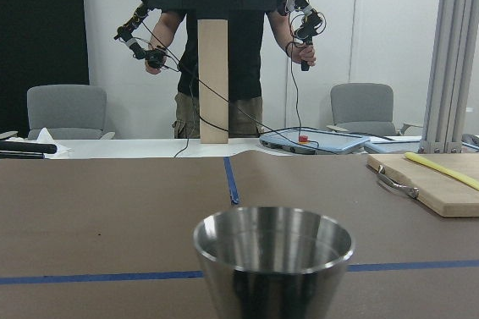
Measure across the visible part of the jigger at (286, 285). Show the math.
Real size ≈ 5.8 cm
Endpoints: (208, 285), (336, 285)
Size in the image = 336 - 208 = 128 px
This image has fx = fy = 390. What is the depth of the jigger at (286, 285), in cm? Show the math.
Depth = focal length · real size / size in the image = 390 · 5.8 / 128 = 17.7 cm
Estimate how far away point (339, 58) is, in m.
2.59
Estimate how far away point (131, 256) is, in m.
0.36
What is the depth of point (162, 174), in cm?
60.4
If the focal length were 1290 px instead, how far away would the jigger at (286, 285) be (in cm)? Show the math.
Depth = focal length · real size / size in the image = 1290 · 5.8 / 128 = 58.5 cm
